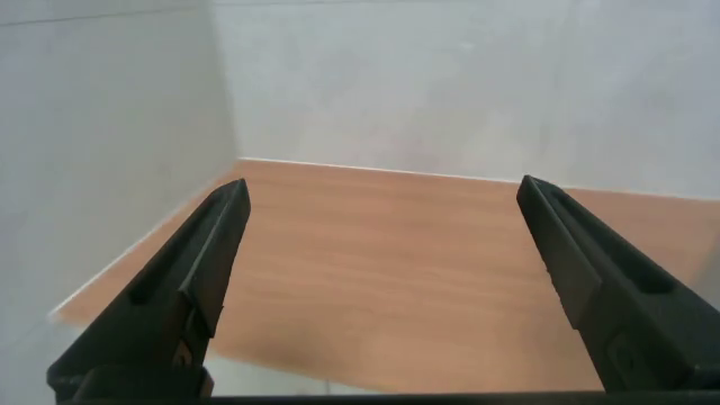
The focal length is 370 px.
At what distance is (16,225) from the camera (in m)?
0.451

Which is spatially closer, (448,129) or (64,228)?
(64,228)

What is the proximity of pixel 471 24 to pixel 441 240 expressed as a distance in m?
0.406

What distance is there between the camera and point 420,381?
412 millimetres

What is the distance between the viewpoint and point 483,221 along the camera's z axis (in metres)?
0.667

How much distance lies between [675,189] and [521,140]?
13.02 inches

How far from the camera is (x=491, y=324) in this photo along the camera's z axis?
18.74 inches

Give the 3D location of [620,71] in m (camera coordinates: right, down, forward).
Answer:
(0.477, -0.243, 0.660)

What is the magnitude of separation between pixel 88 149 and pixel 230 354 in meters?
0.368

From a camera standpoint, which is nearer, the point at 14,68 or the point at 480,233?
the point at 14,68

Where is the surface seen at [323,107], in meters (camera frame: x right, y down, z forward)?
(-0.081, -0.222, 0.836)

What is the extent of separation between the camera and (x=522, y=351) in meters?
0.443

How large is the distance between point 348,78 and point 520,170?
422 mm

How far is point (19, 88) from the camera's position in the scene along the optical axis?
43.1 centimetres

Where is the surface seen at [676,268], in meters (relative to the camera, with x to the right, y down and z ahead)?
(0.503, 0.102, 0.570)

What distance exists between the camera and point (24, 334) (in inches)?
19.81

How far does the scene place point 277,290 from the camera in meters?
0.529

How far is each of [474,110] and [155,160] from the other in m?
0.629

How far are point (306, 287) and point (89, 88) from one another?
413mm

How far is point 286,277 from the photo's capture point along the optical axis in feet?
1.803
